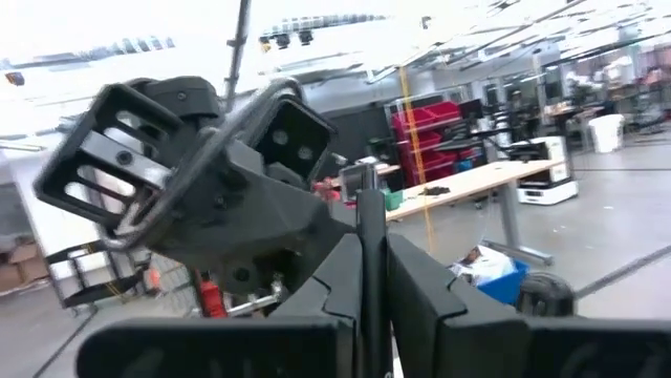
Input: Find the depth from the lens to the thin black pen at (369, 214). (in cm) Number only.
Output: 10
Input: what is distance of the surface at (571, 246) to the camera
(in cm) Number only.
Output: 278
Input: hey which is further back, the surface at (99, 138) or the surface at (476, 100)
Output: surface at (476, 100)
